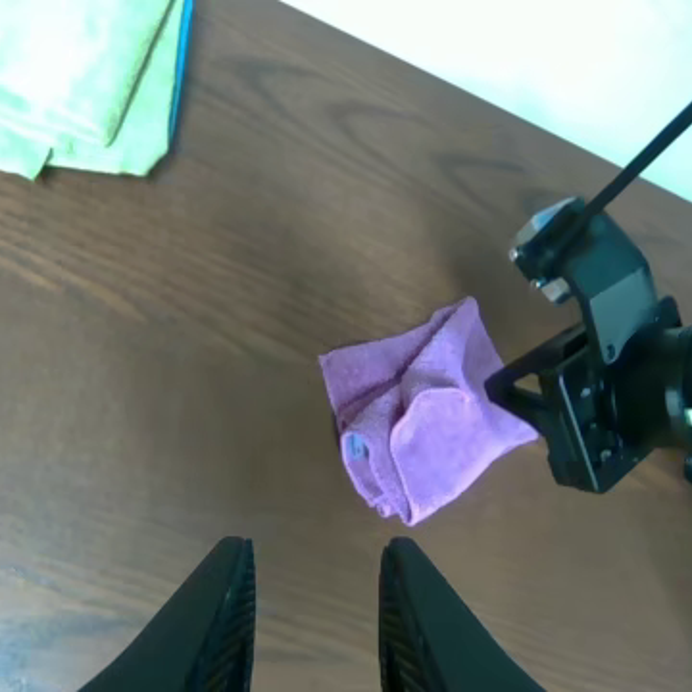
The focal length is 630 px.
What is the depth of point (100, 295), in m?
0.429
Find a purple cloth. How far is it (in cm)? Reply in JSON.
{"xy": [425, 431], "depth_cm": 44.4}
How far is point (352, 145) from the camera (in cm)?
55.4
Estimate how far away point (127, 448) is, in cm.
40.1
